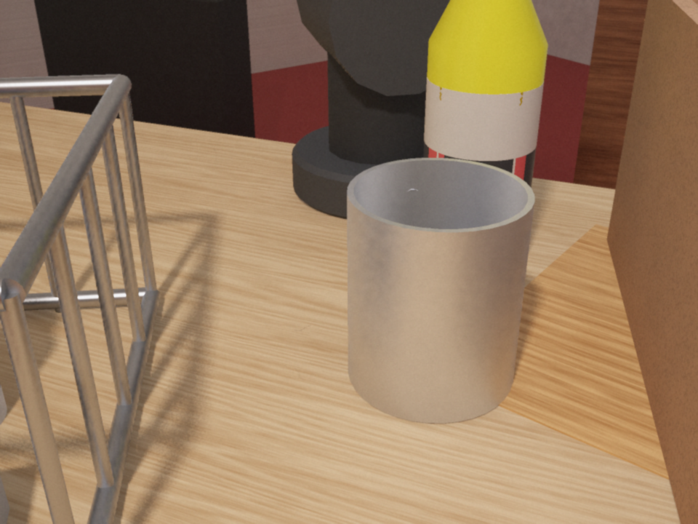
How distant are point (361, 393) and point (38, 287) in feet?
0.748

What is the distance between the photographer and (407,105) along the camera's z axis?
1.815 ft

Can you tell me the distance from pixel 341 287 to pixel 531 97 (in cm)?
15.9

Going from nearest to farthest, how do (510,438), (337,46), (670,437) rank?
1. (670,437)
2. (510,438)
3. (337,46)

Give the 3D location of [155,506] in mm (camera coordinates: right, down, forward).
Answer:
(-81, 102, 325)

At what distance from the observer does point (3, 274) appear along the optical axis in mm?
216

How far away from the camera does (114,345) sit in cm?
34.9

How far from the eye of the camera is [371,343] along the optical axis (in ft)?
1.195

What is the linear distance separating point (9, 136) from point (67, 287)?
20.66 inches

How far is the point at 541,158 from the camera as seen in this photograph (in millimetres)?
2936

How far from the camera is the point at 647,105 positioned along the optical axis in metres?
0.440

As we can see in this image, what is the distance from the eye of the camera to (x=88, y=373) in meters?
0.293

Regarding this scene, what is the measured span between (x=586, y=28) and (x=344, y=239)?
3.954m

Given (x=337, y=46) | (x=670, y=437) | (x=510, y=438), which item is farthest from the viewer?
(x=337, y=46)

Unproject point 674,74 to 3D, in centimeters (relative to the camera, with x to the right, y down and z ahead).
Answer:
(16.1, -9.2, 38.4)

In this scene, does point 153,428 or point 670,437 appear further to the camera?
point 153,428

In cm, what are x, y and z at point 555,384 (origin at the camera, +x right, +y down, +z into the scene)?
(10.5, 6.2, 39.5)

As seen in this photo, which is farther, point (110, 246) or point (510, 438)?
point (110, 246)

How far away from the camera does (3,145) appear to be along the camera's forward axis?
0.712 m

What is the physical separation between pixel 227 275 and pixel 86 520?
206mm

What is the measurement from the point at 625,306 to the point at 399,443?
17.9cm

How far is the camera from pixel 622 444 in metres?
0.356
